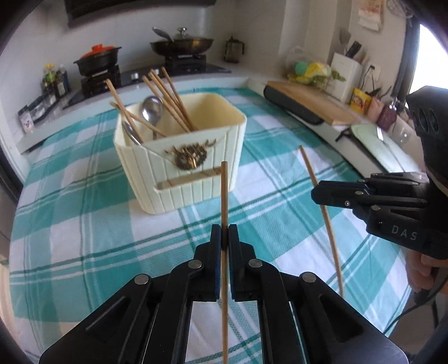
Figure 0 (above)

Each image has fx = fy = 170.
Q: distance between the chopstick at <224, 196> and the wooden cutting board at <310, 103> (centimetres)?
48.1

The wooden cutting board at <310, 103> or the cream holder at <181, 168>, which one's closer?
cream holder

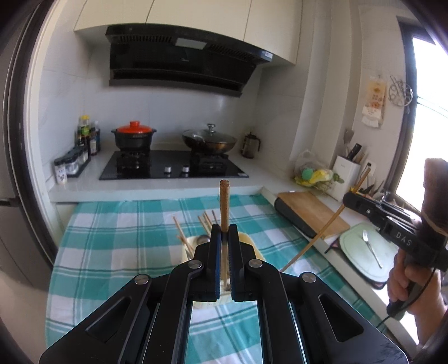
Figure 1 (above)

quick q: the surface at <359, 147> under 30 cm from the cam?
No.

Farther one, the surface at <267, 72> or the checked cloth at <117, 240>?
surface at <267, 72>

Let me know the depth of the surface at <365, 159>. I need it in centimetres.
77.6

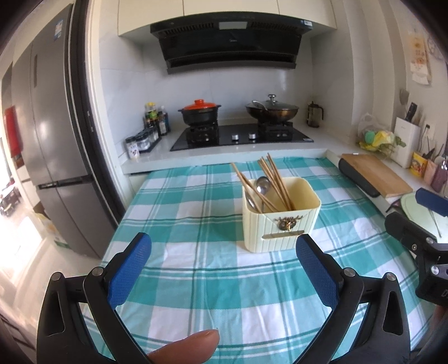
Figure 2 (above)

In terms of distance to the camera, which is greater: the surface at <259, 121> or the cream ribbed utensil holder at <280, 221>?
surface at <259, 121>

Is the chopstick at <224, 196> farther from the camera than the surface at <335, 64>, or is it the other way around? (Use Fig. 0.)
surface at <335, 64>

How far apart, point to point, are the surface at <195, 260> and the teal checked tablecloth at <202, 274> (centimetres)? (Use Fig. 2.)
4.4

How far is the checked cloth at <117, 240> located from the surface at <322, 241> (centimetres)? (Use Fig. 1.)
68.8

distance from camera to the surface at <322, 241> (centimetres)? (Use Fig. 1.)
52.4

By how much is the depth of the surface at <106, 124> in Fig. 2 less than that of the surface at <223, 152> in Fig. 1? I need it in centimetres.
32.0

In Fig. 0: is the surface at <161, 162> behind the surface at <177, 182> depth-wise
No.

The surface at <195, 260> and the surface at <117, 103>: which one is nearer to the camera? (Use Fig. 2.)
surface at <195, 260>

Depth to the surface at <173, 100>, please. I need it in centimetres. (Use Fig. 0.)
24.4

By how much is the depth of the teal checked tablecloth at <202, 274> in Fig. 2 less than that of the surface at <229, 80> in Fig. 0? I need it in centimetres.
26.4

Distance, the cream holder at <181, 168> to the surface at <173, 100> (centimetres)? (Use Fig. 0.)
12.8

